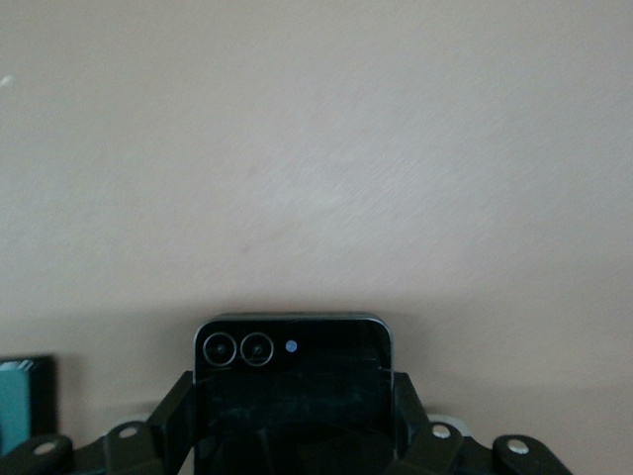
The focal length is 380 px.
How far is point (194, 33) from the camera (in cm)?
15.9
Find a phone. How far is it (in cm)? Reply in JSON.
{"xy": [293, 388], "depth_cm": 13.4}
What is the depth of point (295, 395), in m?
0.134
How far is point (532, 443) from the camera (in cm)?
9.9
